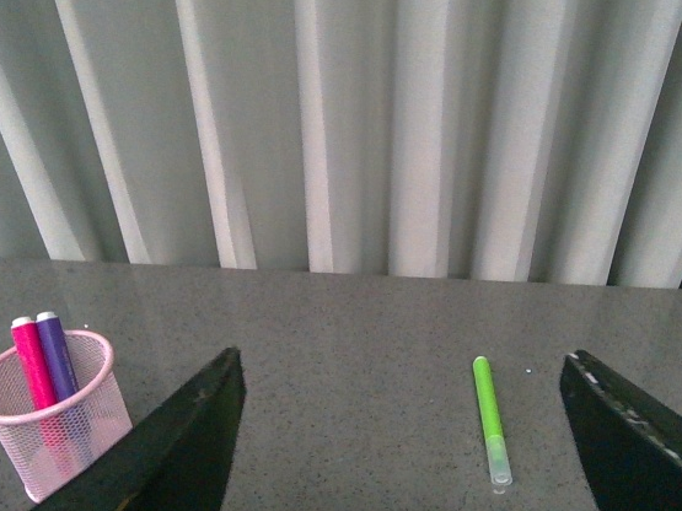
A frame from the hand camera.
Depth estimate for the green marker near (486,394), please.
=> approximately 43.9cm
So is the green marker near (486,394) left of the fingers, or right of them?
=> right
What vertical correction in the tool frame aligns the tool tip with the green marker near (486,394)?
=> 26.0cm down
